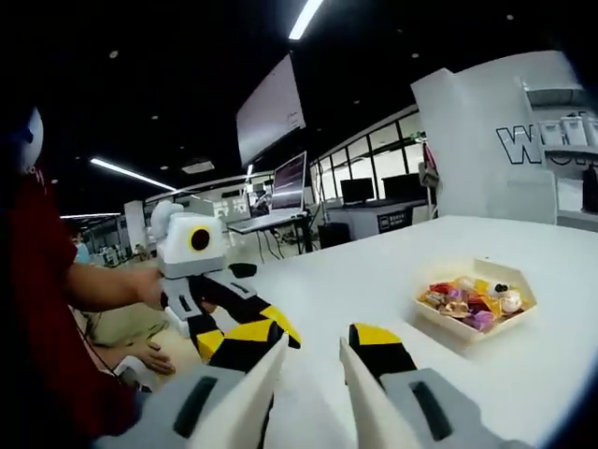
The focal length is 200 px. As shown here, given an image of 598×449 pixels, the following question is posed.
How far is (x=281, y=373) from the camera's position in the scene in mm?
179

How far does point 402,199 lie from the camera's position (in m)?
2.596

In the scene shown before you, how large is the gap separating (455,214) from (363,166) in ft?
9.034

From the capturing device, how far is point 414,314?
0.790ft

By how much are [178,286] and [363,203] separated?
2888 mm

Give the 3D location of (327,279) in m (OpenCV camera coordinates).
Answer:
(0.040, 0.103, 0.435)

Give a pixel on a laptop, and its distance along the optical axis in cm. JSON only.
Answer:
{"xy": [285, 187], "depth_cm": 87.4}

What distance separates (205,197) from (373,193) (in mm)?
4102

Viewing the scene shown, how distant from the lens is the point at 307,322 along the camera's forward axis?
281 millimetres

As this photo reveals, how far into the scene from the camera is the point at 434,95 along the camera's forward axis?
5.650 feet

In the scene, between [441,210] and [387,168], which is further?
[387,168]

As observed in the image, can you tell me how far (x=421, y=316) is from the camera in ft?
0.754

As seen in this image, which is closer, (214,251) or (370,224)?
(214,251)

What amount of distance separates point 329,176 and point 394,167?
2.180m

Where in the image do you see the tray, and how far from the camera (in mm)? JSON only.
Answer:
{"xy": [439, 316], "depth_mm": 181}

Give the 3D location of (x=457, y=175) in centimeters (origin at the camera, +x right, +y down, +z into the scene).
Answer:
(179.7, -70.9, 182.9)

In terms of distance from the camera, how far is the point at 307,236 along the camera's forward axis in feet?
3.077

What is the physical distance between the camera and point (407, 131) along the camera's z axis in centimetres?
289.1

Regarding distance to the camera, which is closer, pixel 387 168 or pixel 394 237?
pixel 394 237
